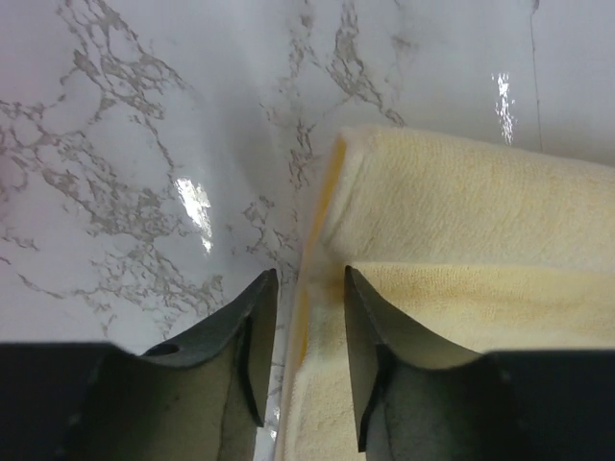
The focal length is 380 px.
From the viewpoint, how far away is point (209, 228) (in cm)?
14.7

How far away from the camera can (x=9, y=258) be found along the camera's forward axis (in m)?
0.140

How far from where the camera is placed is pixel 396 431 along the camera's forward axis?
2.54 inches

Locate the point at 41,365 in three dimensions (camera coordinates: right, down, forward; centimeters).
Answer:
(-2.4, 1.2, 3.3)

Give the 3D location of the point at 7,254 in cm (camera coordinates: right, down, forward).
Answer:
(-11.4, 0.8, 13.9)

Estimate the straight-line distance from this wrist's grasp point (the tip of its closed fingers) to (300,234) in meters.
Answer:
0.018

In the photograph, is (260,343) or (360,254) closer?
(260,343)

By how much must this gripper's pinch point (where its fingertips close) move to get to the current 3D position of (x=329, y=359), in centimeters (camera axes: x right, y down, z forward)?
(0.9, 3.6, 1.3)

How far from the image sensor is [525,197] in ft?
0.448

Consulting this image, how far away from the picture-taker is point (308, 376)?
0.163m

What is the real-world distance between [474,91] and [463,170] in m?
0.037

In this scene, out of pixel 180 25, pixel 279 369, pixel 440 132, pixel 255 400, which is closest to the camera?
pixel 255 400

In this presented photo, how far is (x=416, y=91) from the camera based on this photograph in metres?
0.142

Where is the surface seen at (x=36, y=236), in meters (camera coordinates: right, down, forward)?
(-0.103, 0.002, 0.139)

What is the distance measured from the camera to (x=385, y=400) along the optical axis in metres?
0.073

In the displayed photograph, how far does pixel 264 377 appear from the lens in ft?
0.400

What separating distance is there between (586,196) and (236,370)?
141 millimetres

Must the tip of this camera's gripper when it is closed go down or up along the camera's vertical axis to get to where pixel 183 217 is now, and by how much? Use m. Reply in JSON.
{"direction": "up", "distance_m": 0.024}

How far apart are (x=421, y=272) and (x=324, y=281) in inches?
1.58

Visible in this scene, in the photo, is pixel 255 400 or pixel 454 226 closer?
pixel 255 400

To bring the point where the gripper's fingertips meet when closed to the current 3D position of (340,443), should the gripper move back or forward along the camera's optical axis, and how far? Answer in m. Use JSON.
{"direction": "forward", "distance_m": 0.033}

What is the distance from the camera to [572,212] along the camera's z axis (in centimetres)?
14.2

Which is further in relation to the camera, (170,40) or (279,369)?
(279,369)

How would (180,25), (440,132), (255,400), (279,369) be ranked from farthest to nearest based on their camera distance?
(279,369), (440,132), (180,25), (255,400)

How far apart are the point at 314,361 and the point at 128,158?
10.9cm

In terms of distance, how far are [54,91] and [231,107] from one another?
59 millimetres

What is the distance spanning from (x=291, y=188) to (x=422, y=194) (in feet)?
0.160
